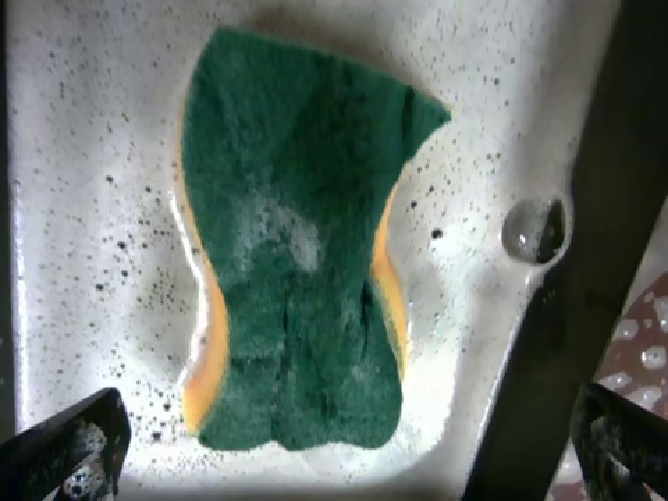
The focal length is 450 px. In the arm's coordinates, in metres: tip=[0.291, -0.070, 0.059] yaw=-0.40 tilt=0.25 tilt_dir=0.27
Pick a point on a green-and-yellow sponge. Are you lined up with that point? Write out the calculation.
Green-and-yellow sponge: pixel (297, 251)
Where the gripper would land: (325, 331)
Error right in the image ≈ -0.007 m
Error up in the image ≈ 0.025 m
Image right, in the arm's axes = (cos(yaw), sin(yaw)) = (cos(-0.40), sin(-0.40)) = (0.921, -0.389)
Image up, in the arm's axes = (-sin(yaw), cos(yaw)) = (0.389, 0.921)
Move = error right × image right + error up × image up = -0.007 × (0.921, -0.389) + 0.025 × (0.389, 0.921) = (0.003, 0.026) m
Goal = tip + move = (0.291, -0.070) + (0.003, 0.026) = (0.294, -0.044) m
Length of the move = √(0.003² + 0.026²) = 0.026 m
Lined up (within 0.02 m)? 0.026 ≥ 0.02, so no
